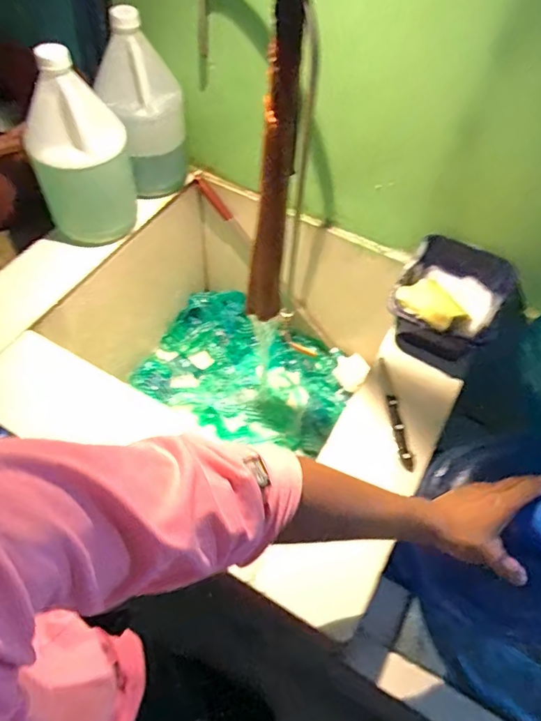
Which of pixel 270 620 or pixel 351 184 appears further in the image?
pixel 270 620

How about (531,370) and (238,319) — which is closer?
(531,370)

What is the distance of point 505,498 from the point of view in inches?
20.64

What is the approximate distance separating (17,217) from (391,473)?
0.879 meters

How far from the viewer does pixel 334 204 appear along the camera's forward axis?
926 millimetres

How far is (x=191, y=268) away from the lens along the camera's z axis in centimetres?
118.5

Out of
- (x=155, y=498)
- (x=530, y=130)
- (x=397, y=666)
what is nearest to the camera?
(x=155, y=498)

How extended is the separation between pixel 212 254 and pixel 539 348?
0.732m

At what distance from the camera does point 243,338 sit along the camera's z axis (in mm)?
1225

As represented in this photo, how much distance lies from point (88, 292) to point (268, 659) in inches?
35.77

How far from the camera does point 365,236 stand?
37.50 inches

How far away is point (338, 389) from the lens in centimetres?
115.5

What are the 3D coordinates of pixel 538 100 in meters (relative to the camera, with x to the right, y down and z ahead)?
(0.406, -0.394, 0.750)

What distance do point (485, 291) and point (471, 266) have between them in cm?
5.0

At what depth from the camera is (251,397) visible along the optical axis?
3.792 feet

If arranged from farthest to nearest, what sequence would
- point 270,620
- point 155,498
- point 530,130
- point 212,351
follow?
point 212,351
point 270,620
point 530,130
point 155,498

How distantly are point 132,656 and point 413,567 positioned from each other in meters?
0.417

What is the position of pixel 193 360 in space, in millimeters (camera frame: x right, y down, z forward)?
(-188, -1, 1209)

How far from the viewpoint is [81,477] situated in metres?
0.246

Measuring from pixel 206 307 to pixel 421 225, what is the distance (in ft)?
1.815

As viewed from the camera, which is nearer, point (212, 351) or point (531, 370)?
point (531, 370)

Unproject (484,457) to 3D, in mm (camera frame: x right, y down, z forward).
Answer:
(283, 128, 656)

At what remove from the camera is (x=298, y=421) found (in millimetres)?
1129
